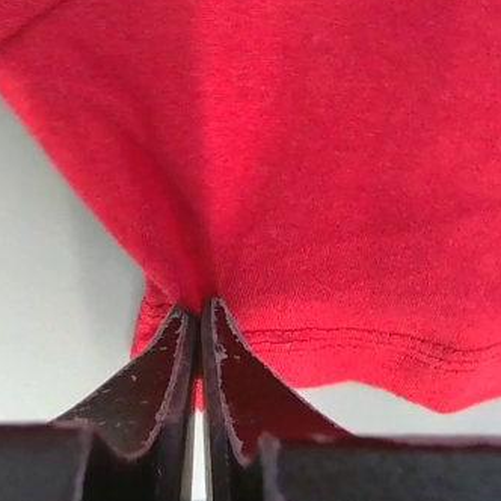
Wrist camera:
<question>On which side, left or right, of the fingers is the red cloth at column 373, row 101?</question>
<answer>right</answer>
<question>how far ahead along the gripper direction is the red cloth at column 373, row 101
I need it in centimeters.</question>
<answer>about 2.7 centimeters</answer>
